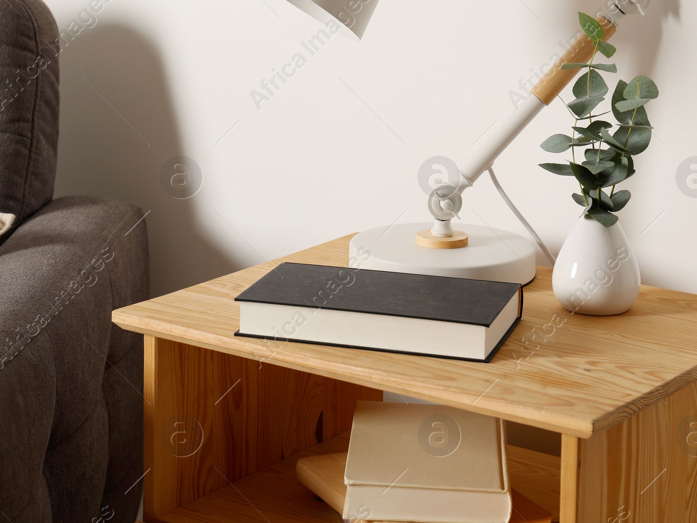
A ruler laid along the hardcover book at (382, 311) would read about 0.23 m.
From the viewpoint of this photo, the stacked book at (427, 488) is 1.37 m away.
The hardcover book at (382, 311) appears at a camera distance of 1.36 m.
